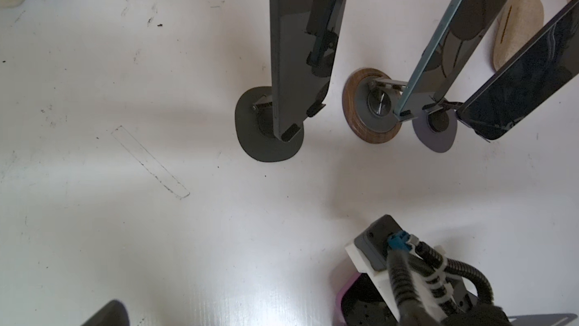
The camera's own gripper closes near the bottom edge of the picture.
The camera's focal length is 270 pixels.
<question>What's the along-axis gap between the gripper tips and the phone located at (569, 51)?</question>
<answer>Still 22.8 centimetres.</answer>
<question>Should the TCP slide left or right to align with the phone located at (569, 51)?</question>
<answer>The answer is right.</answer>
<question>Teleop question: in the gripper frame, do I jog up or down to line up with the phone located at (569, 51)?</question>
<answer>Move up.</answer>
